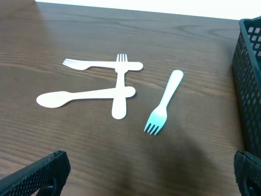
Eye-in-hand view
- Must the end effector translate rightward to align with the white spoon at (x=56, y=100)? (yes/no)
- no
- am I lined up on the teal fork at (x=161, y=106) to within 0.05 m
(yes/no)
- no
